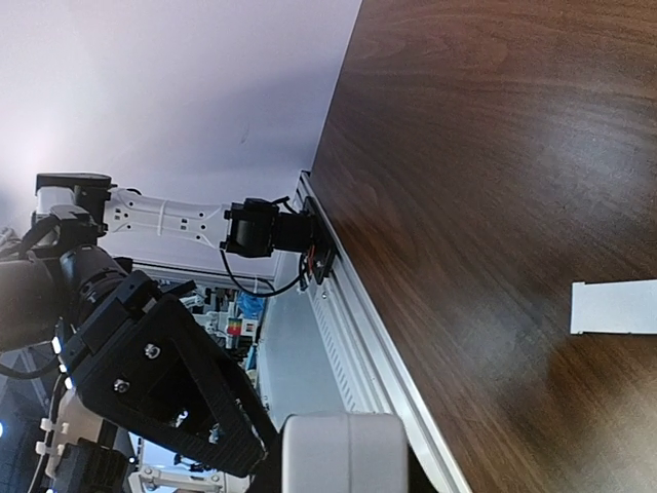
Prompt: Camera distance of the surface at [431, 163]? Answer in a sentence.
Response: Looking through the camera, the surface at [431, 163] is about 11.7 inches away.

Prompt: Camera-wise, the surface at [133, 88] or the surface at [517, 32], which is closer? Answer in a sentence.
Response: Of the surface at [517, 32] and the surface at [133, 88], the one nearer the lens is the surface at [517, 32].

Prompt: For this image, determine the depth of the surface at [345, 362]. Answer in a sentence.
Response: From where the picture was taken, the surface at [345, 362] is about 16.0 inches away.

